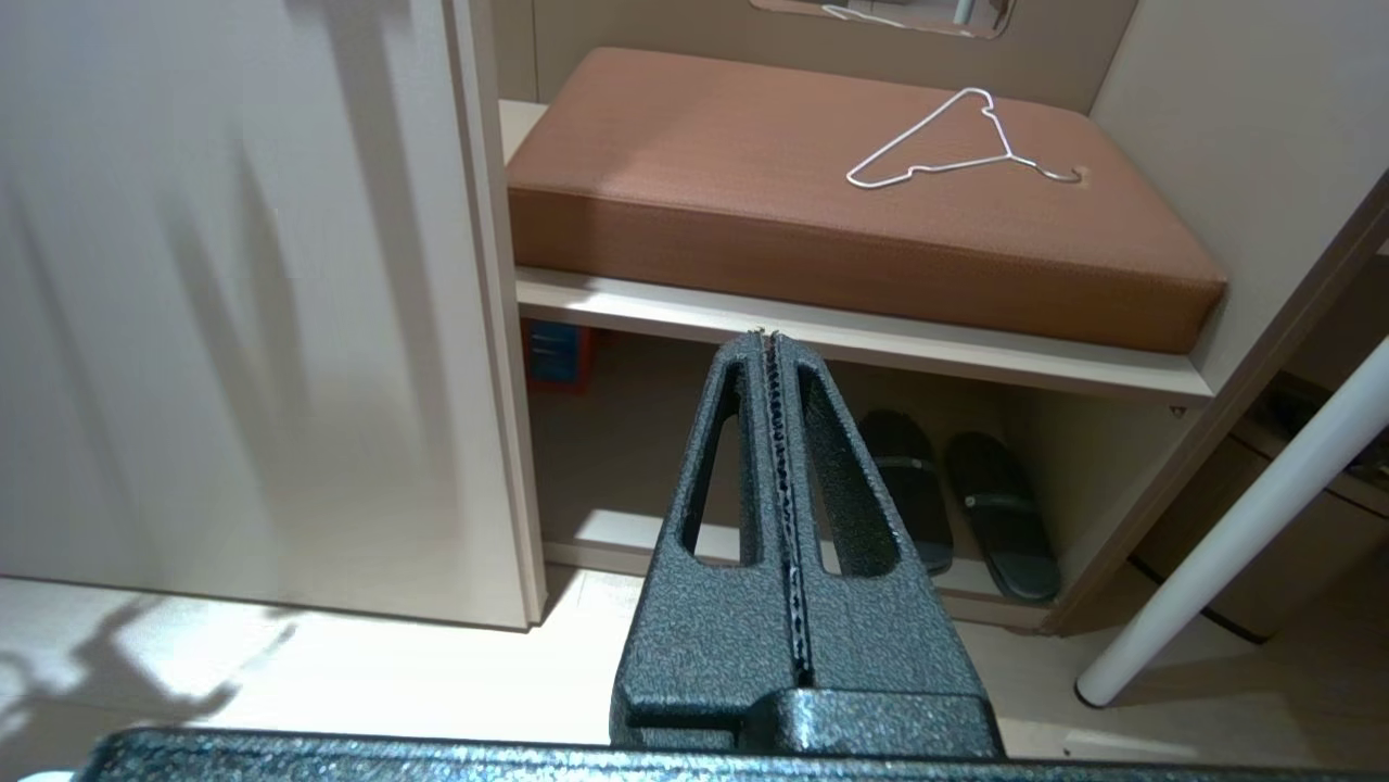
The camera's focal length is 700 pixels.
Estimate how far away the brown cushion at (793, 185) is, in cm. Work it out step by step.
True size ≈ 66.8 cm
Edge pixels: (518, 148), (1198, 241)
Size in the image = √((1198 - 518)² + (241 - 148)²) = 686 px
Depth = focal length · true size / size in the image = 700 · 66.8 / 686 = 68.2 cm
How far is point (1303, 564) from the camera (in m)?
0.84
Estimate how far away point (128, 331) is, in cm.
59.8
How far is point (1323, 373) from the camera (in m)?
0.88
